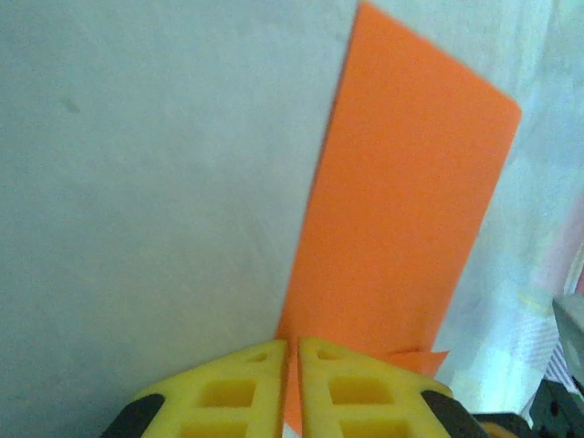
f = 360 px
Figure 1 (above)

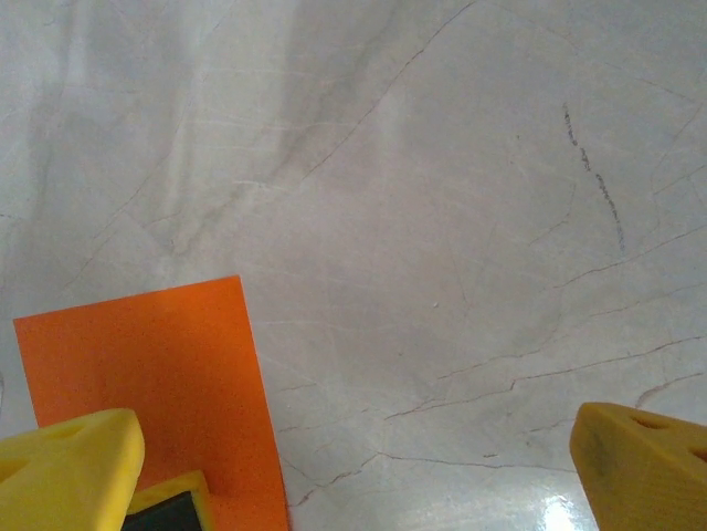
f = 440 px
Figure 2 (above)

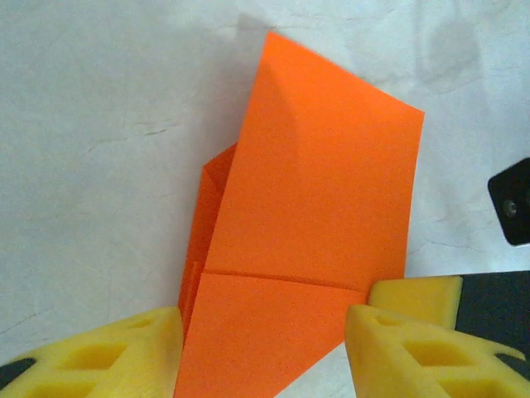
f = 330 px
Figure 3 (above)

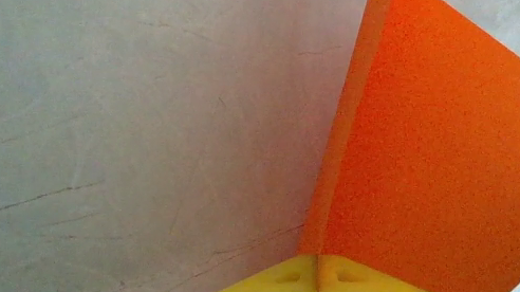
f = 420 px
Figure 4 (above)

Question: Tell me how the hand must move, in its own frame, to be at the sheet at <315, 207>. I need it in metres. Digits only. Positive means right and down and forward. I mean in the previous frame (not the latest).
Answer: (+0.024, -0.005, +0.063)

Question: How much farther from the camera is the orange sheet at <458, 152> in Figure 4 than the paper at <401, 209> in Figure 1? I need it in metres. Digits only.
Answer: 0.034

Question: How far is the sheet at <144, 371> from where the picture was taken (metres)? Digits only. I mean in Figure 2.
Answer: 0.226

